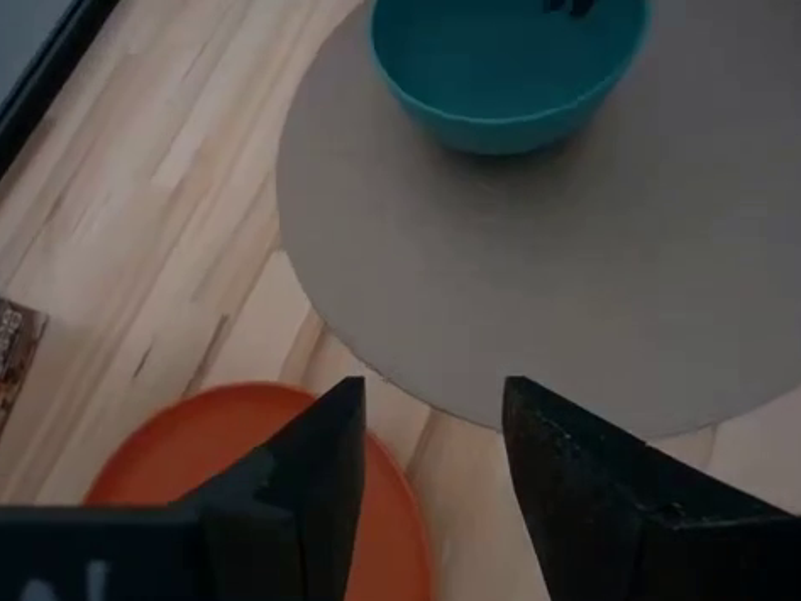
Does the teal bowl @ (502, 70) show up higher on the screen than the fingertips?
Yes.
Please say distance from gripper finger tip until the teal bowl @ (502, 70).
The fingertips are 31.5 centimetres from the teal bowl.
